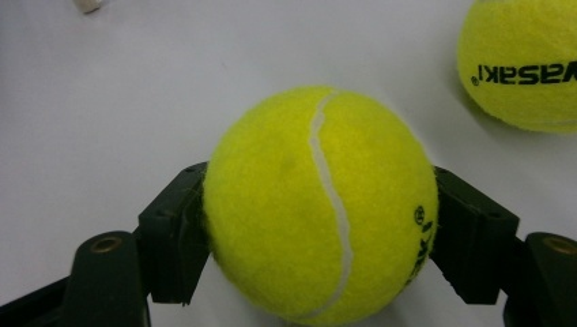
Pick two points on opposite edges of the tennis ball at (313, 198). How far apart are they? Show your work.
Physical size ~ 5.5 cm
Edges: (237, 122), (402, 287)
Apparent size = sqrt((402 - 237)**2 + (287 - 122)**2) = 233 px
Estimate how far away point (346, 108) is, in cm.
7.0
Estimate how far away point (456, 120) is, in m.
0.130
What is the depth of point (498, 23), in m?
0.095
